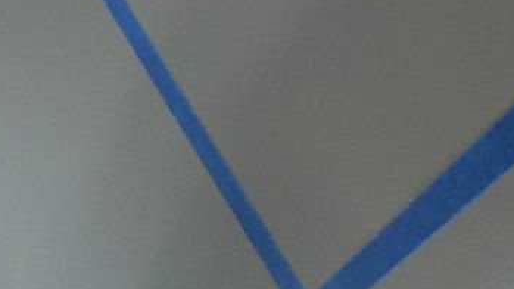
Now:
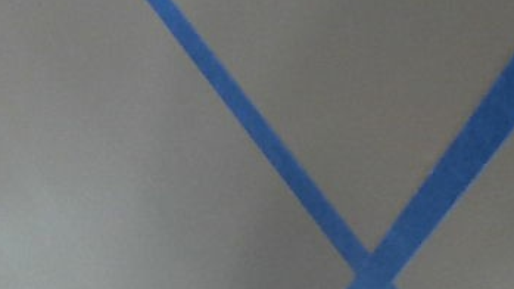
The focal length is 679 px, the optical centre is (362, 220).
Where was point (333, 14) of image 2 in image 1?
[301, 80]
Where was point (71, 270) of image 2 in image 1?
[0, 251]
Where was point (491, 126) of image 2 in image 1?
[432, 211]
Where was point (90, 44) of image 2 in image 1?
[50, 44]
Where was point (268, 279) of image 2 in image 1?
out of view
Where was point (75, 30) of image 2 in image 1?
[36, 26]
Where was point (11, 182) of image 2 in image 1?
out of view
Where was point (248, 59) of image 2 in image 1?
[213, 99]
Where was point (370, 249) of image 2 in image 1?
out of view
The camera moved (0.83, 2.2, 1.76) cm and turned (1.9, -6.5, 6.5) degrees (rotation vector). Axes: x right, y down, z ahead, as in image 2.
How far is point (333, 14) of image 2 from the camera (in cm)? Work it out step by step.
Match in image 1: (301, 80)
Lens distortion: small
Corrected for the turn = (301, 80) rotated by (-1.9, 6.5, -6.5) degrees = (364, 107)
Shift in y = 107 - 14 = 93 px
Pixels from centre = 107 - 220 = -113 px
Depth = (focal length × move down - pixels from centre × move ahead) / shift = (679 × 2.2 - (-113) × 1.76) / 93 = (1493.8 - (-198.88)) / 93 = 1692.68 / 93 = 18.2 cm
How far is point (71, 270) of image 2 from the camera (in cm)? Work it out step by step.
Match in image 1: (0, 251)
Lens distortion: small
Corrected for the turn = (0, 251) rotated by (-1.9, 6.5, -6.5) degrees = (99, 306)
Shift in y = 306 - 270 = 36 px
Pixels from centre = 306 - 220 = 86 px
Depth = (focal length × move down - pixels from centre × move ahead) / shift = (679 × 2.2 - 86 × 1.76) / 36 = (1493.8 - 151.36) / 36 = 1342.44 / 36 = 37.3 cm
